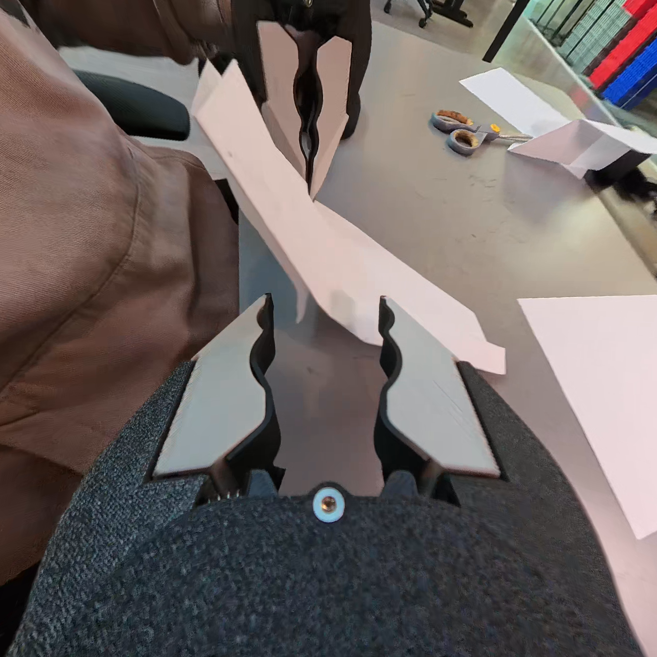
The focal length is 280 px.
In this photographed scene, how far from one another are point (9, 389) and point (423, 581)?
191 millimetres

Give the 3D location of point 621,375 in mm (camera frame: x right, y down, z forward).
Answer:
(311, 49, 292)

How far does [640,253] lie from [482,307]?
1.215 ft

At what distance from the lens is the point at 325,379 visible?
19.8cm

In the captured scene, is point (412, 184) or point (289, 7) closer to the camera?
point (289, 7)

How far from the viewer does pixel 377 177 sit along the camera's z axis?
0.316 metres

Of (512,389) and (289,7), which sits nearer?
(289,7)

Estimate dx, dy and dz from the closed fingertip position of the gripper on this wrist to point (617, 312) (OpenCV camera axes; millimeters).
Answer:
(354, -5, 185)

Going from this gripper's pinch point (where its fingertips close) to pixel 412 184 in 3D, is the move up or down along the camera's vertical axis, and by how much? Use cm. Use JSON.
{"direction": "up", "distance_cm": 15.8}

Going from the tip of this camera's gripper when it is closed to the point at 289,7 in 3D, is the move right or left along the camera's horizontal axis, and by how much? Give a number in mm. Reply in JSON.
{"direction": "left", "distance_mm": 24}

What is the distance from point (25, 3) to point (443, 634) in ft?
1.479

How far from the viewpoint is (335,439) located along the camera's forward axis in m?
0.183

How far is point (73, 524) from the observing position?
2.06 inches

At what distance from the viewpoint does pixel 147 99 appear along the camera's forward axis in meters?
0.353

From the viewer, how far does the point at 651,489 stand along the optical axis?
0.239m

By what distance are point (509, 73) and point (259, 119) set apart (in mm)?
774

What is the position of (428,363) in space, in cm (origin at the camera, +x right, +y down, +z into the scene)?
(3.4, 1.2, 9.2)

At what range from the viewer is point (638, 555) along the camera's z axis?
210 mm

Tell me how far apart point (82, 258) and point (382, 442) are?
0.173 m

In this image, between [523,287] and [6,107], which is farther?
[523,287]

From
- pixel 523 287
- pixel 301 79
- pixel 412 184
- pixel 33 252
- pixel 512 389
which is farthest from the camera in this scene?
pixel 412 184

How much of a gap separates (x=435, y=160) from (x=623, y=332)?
1.017 ft

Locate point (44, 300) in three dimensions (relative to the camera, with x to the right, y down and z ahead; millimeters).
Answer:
(-134, -13, 130)

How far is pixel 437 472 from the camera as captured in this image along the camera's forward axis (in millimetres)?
62

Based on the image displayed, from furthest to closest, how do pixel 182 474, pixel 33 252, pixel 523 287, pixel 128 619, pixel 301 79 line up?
pixel 523 287 > pixel 301 79 > pixel 33 252 > pixel 182 474 > pixel 128 619

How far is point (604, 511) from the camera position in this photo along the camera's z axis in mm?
218

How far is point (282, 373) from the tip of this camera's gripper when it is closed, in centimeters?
6.7
